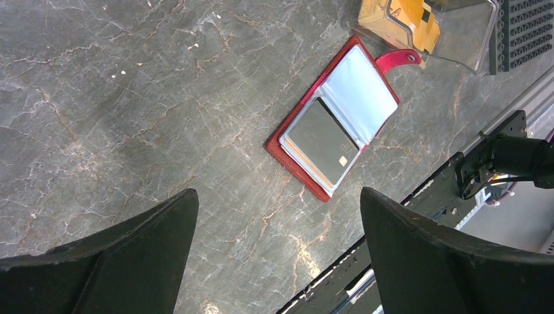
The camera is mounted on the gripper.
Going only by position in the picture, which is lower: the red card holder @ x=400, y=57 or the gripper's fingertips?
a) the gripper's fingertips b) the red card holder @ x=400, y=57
a) the gripper's fingertips
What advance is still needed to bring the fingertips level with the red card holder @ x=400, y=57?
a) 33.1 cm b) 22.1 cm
b) 22.1 cm
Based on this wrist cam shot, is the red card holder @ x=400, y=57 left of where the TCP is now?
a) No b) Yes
a) No
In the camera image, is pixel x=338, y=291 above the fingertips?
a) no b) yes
a) no
